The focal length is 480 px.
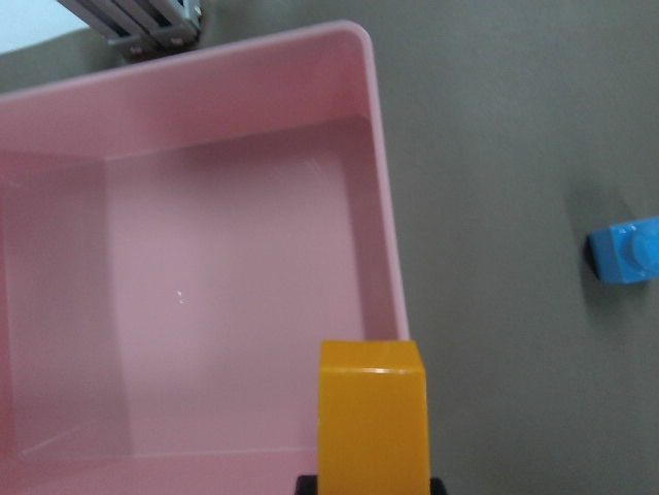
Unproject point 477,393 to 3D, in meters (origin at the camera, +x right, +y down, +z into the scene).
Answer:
(0.094, 0.094, 0.304)

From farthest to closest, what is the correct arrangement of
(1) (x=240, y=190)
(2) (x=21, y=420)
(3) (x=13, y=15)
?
(3) (x=13, y=15) → (2) (x=21, y=420) → (1) (x=240, y=190)

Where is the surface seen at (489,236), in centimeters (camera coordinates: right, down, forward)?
(10.3, -0.6, 30.9)

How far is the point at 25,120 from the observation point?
28.9 centimetres

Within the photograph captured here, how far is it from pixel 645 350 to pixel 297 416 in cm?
22.3

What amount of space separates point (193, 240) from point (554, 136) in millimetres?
256

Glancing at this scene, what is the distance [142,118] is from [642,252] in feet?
0.998

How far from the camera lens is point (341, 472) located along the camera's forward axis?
12.0 centimetres

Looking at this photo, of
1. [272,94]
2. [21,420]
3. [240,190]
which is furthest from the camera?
[21,420]

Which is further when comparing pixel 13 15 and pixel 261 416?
pixel 13 15

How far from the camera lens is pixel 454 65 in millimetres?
320

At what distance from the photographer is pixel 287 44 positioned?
23.8 cm

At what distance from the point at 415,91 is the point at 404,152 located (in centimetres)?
4.2

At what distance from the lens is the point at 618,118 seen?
0.300 metres

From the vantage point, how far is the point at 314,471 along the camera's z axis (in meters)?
0.296

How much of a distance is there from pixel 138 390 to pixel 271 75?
24.1 centimetres

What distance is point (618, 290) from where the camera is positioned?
11.54 inches

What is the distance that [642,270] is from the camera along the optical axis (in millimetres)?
259

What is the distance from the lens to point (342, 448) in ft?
0.393

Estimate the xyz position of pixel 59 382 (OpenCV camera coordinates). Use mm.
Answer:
(-206, 103, 360)

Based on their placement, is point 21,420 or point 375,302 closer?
point 375,302

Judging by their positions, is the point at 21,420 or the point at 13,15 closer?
the point at 21,420

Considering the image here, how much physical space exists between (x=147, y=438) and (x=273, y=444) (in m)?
0.095
